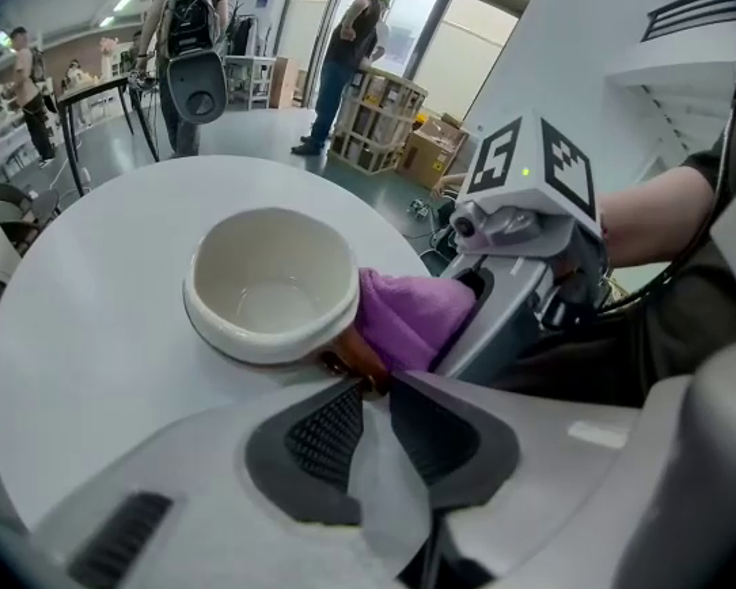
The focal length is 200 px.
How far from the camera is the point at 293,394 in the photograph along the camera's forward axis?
0.083 metres

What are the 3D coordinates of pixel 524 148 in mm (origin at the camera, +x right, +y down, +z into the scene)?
(85, -77, 78)

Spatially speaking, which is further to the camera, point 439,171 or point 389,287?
point 439,171

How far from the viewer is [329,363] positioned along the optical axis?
0.110 meters

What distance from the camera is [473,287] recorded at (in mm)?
133

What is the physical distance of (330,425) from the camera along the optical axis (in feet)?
0.269

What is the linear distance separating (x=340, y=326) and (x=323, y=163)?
2.204 meters

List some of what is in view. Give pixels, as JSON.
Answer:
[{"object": "mug", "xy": [273, 284]}]

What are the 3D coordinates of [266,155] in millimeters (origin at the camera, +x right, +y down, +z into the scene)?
(-948, -1271, 1548)

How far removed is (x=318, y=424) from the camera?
74 mm

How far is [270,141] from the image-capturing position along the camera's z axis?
1.697m

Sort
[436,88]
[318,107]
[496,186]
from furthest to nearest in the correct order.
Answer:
[436,88] > [318,107] > [496,186]

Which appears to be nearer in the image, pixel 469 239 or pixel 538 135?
pixel 538 135

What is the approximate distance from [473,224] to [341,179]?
1.951 metres

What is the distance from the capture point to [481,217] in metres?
0.120

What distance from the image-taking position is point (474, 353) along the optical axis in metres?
0.088

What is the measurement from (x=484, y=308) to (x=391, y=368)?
5.7 centimetres

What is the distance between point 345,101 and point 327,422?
7.989 ft
